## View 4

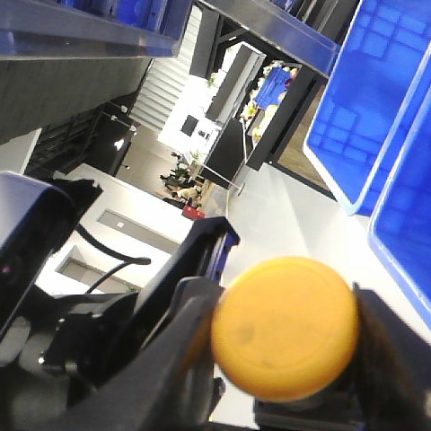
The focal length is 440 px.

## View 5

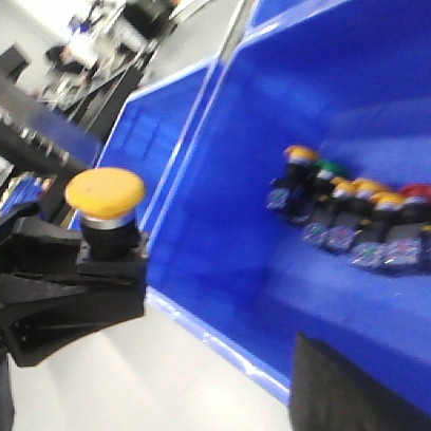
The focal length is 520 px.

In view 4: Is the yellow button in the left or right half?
right
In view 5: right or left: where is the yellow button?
left
